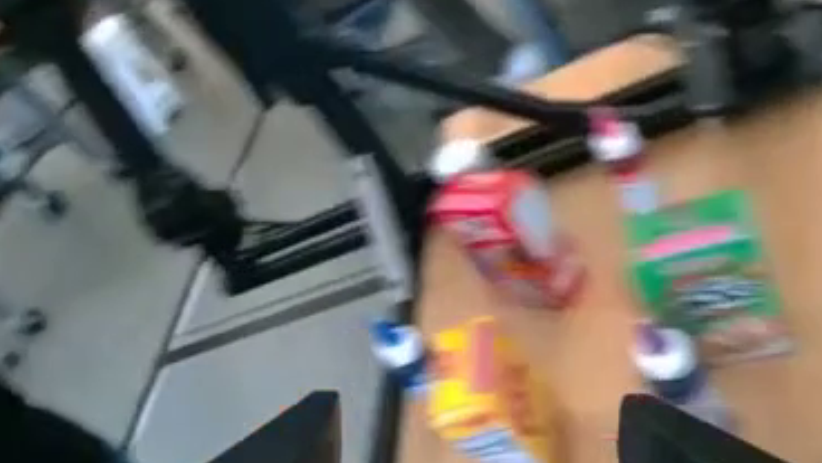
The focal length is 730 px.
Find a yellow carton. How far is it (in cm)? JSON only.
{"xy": [490, 399], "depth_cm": 42.5}
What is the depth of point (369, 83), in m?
0.69
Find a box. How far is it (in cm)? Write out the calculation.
Location: (698, 253)
Edges: (645, 303), (765, 266)
Apparent span = √((765 − 645)² + (303 − 266)²) = 126 px
Physical span ≈ 7.1 cm
Distance = focal length × physical span / apparent span = 730 × 7.1 / 126 = 41.1 cm
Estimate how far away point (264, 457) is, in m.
0.08
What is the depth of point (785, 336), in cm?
46.2
